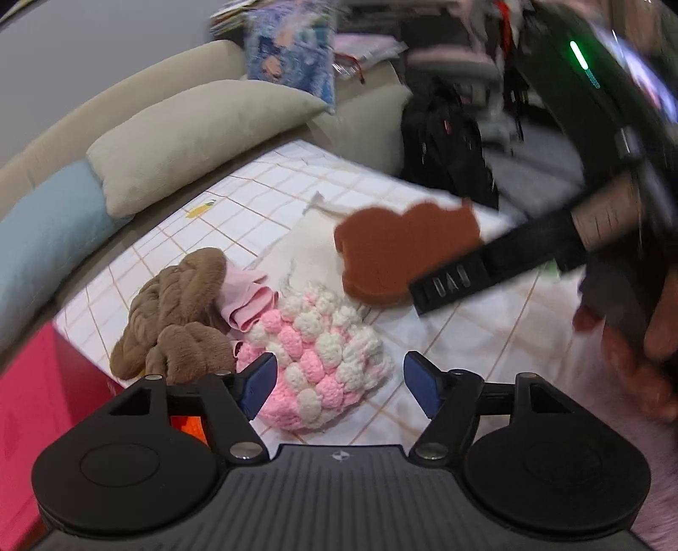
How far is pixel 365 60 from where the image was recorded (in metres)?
0.71

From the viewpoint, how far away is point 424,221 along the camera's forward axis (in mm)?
249

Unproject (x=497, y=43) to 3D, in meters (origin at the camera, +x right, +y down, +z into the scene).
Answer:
(0.740, -1.107, 1.012)

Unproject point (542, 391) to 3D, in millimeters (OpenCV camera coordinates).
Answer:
(61, 33, 77)

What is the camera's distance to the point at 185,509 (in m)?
0.04

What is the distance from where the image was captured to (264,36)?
647 millimetres

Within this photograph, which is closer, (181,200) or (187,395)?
(187,395)

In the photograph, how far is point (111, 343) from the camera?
0.936 feet

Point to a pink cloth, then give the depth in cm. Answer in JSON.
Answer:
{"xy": [250, 301], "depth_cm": 25.5}

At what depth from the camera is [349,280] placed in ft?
0.77

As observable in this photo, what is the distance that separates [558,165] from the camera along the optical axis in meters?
1.13

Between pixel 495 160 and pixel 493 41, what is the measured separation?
617mm

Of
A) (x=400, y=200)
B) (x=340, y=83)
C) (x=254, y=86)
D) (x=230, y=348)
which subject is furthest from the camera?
(x=340, y=83)

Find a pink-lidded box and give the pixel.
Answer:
[38,407]

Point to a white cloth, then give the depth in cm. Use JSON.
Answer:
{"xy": [309, 242], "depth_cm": 31.3}

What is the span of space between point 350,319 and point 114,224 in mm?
459

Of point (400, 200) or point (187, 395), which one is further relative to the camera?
point (400, 200)

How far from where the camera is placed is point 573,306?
22.1cm

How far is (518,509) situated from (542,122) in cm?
211.0

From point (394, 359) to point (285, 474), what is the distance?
0.606ft
